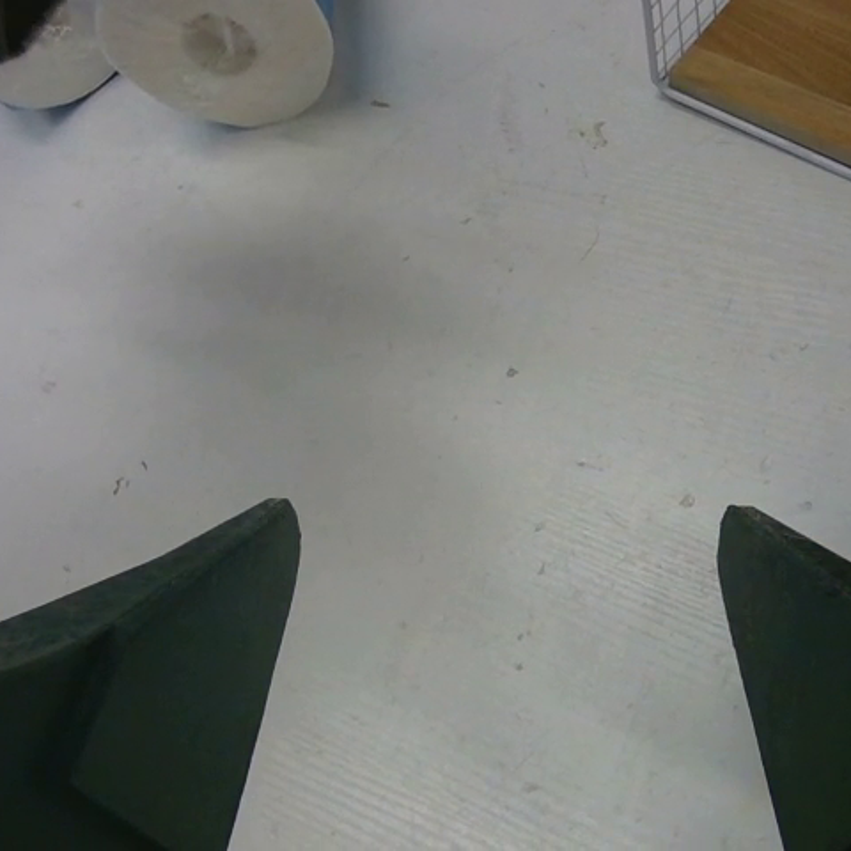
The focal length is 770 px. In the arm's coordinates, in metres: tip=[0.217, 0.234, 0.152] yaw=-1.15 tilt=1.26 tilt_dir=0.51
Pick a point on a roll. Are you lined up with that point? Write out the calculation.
Roll: pixel (227, 57)
Spot straight below the gripper: (626, 619)
Error right in the picture ~ -0.179 m
Error up in the picture ~ 0.275 m
Picture right, in the arm's axes = (cos(yaw), sin(yaw)) = (cos(-1.15), sin(-1.15)) = (0.408, -0.913)
Picture up, in the arm's axes = (-sin(yaw), cos(yaw)) = (0.913, 0.408)
Move = error right * picture right + error up * picture up = -0.179 * (0.408, -0.913) + 0.275 * (0.913, 0.408) = (0.178, 0.276) m
Target = tip + move = (0.217, 0.234) + (0.178, 0.276) = (0.395, 0.510) m
Length of the move = sqrt(0.178**2 + 0.276**2) = 0.328 m
Lined up (within 0.02 m)? 0.328 >= 0.02, so no
